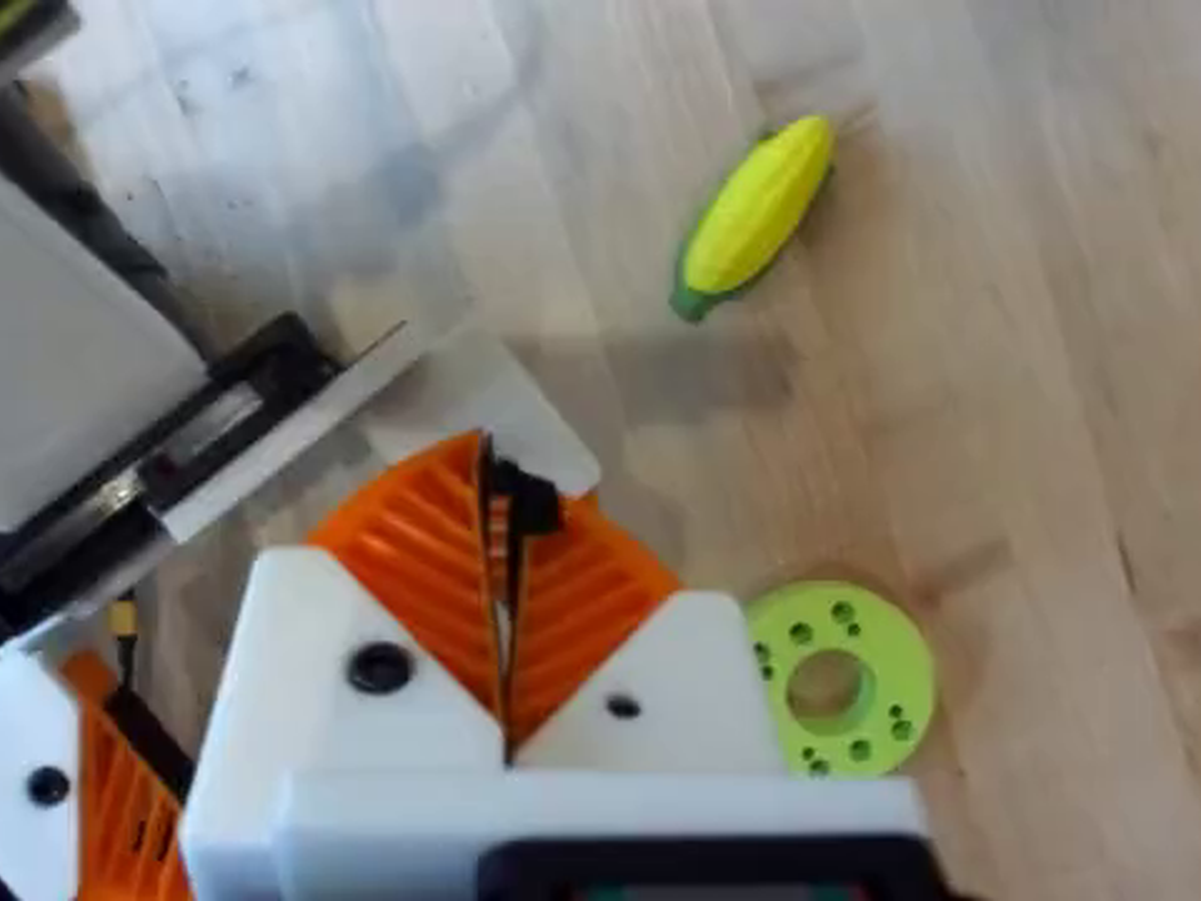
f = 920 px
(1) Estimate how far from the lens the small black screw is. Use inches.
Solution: About 7.1 inches.
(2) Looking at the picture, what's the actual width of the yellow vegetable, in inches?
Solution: About 1.3 inches.
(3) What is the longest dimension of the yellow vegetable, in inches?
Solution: About 3.7 inches.
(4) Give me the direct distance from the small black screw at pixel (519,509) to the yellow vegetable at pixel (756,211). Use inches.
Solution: About 8.6 inches.
